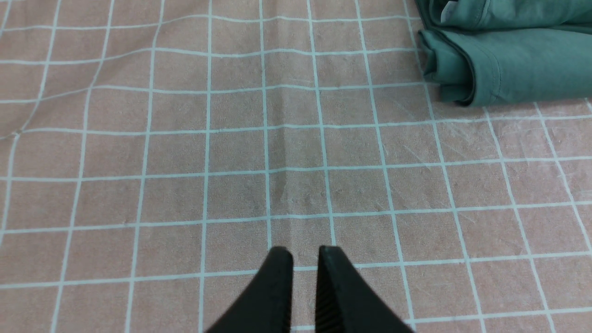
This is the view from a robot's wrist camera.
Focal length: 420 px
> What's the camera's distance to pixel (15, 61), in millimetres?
About 368 millimetres.
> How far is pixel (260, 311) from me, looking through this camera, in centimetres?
About 8.1 centimetres.
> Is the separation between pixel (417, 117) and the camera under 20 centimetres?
No.
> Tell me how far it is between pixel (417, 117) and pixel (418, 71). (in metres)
About 0.049 metres.
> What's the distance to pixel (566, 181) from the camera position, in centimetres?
About 33.8 centimetres.
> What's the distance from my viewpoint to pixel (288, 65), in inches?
About 14.7 inches.
